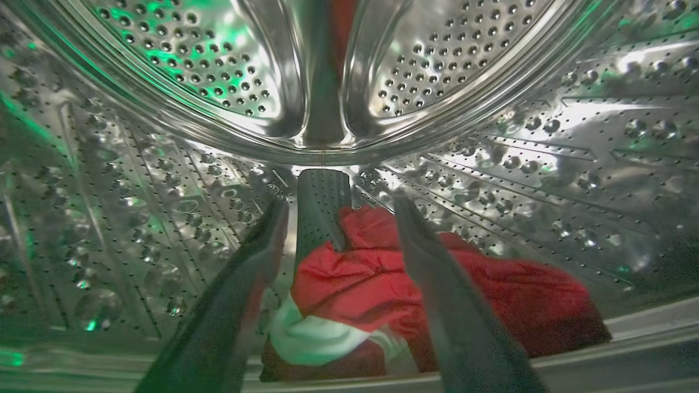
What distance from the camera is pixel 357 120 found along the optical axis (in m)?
0.333

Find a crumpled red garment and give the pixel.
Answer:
(360, 278)
